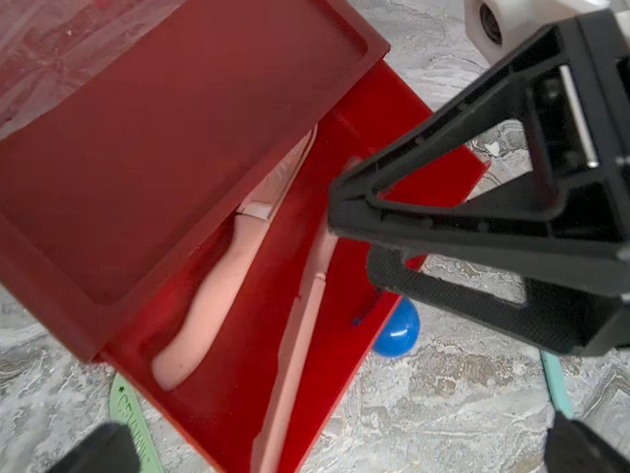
Query: Between the spot at <387, 323> and the spot at <295, 244>, what's the distance (cm)? Answer in JSON.
Result: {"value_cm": 7.1}
Query: Is the spot at <295, 244> nearer the camera than the spot at <272, 126> is? Answer in JSON.
Result: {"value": false}
Query: Determine whether the spot at <256, 34> is positioned at a distance of less than 27 centimetres from the camera. Answer in JSON.
Result: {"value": true}
Query: What is the depth separation between the spot at <176, 194> and the spot at <387, 323>, the farther of the two (cm)? Answer in JSON.
Result: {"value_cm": 4.0}
Query: Tell me the distance from the camera to the spot at <2, 418>. In cm, please. Answer in JSON.
Result: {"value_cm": 32.7}
